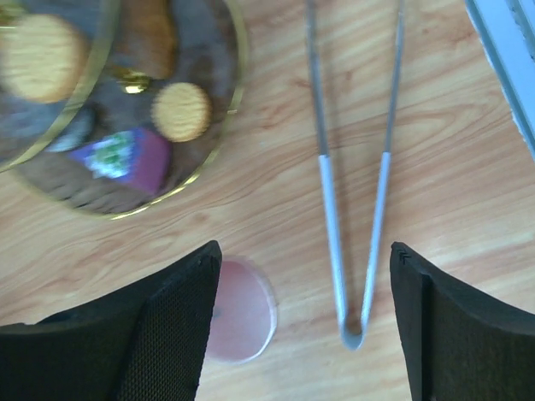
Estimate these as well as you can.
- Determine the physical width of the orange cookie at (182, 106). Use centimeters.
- 5.0 cm
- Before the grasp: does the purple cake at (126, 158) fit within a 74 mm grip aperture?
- Yes
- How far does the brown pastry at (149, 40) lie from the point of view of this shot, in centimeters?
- 29.6 cm
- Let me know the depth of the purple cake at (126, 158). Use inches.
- 11.0 in
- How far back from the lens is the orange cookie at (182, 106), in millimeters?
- 301 mm
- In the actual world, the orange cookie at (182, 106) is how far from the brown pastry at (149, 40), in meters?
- 0.058 m
